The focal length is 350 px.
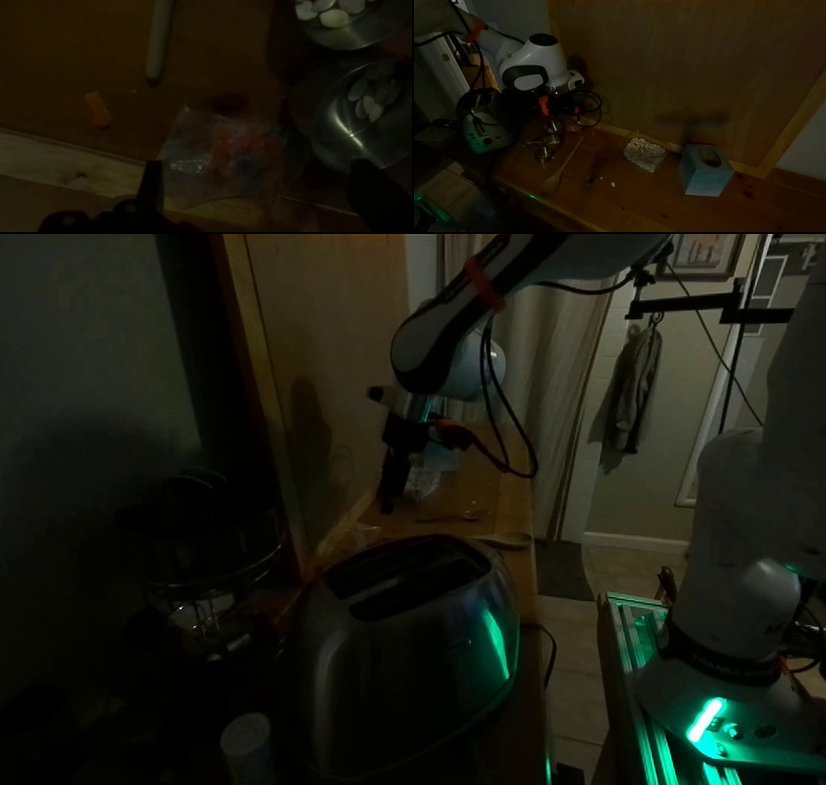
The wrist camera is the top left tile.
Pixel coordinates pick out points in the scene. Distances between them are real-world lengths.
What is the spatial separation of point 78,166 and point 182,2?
144mm

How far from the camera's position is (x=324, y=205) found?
0.33m

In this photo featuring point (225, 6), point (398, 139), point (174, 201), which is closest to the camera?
point (225, 6)

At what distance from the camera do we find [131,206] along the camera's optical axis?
113mm

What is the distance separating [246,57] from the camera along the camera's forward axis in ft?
0.79

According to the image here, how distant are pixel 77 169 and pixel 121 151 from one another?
38mm

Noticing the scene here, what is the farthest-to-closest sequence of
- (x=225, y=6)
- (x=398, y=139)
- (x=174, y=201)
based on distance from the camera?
(x=174, y=201), (x=398, y=139), (x=225, y=6)

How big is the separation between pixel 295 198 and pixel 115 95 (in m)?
0.19

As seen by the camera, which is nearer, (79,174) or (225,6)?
(225,6)

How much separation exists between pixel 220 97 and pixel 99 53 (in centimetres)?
9.1

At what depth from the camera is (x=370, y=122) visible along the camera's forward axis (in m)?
0.26

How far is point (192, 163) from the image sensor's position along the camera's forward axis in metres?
0.24

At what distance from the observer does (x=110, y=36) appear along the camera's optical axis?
226mm

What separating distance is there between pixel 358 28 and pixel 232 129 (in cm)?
10.8

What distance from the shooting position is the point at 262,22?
226 mm

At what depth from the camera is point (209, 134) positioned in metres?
0.25

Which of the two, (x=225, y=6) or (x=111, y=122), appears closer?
(x=225, y=6)

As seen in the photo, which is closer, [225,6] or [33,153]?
[225,6]

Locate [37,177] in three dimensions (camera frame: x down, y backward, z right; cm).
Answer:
(4.4, -24.0, -11.9)

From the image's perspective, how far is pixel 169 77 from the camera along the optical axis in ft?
0.80

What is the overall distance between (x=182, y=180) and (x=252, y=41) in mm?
110

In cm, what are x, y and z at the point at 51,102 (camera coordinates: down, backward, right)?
(-1.0, -25.2, -11.4)

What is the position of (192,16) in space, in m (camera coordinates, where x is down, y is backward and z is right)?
(-0.063, -0.222, -0.009)
